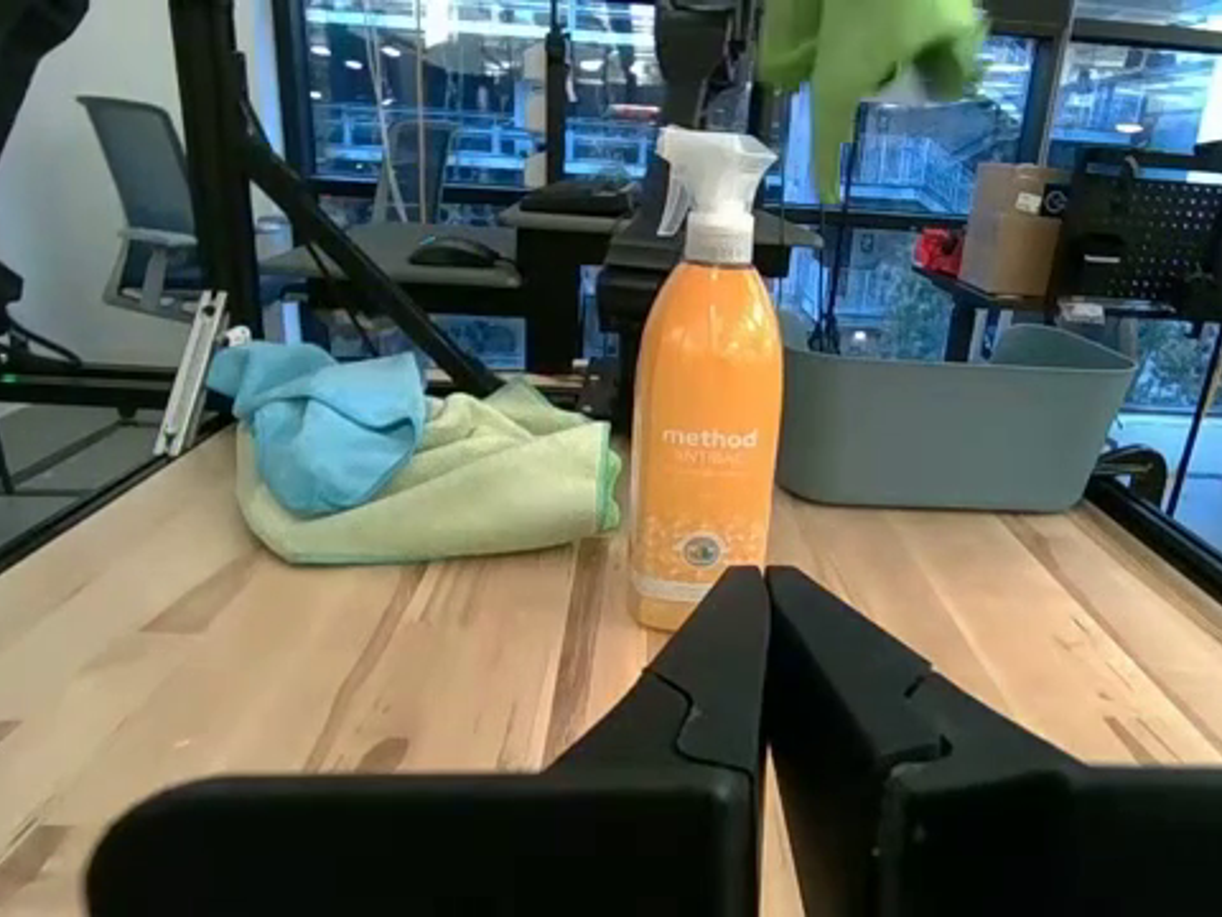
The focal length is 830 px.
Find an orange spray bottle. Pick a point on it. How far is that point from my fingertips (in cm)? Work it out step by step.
Where the fingertips would meet: at (772, 600), depth ≈ 10.9 cm
Orange spray bottle: at (709, 396), depth ≈ 40.3 cm
Ahead = object depth − fingertip depth = 40.3 − 10.9 = 29.4 cm
Right of the fingertips ≈ -0.2 cm
Down from the fingertips ≈ -4.9 cm
Total distance = √(ahead² + right² + down²) = √(29.4² + (-0.2)² + (-4.9)²) = 29.8 cm
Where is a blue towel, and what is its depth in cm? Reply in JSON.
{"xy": [329, 411], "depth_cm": 57.2}
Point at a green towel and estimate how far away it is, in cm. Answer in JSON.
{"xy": [505, 485], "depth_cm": 52.5}
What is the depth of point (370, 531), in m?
0.492
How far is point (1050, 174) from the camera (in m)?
2.408
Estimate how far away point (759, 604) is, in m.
0.090
